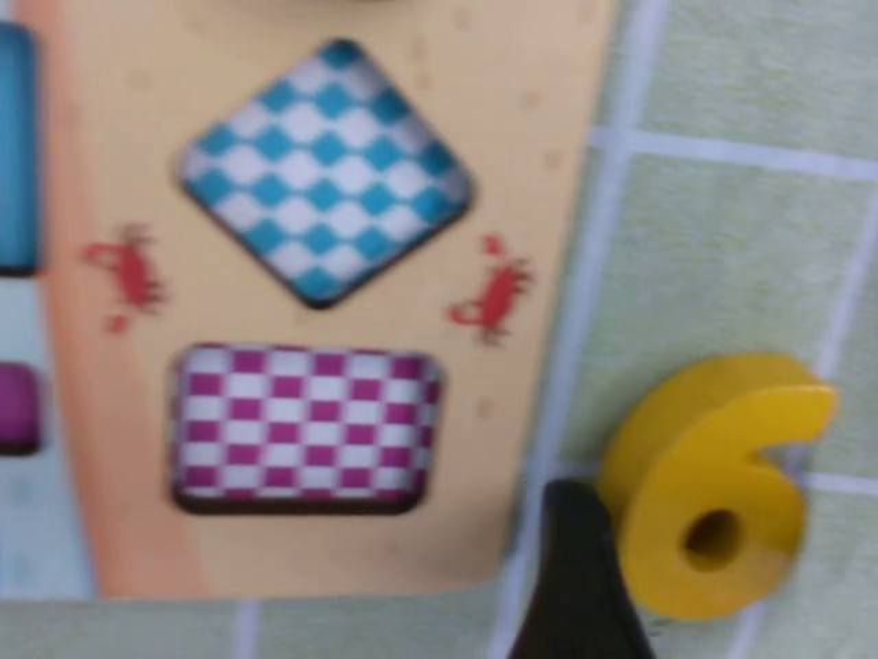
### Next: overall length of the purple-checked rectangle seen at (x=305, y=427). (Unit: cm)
3.5

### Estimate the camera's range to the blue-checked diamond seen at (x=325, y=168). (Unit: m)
0.100

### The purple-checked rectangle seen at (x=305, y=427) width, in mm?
24

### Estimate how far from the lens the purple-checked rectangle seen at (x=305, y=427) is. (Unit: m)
0.113

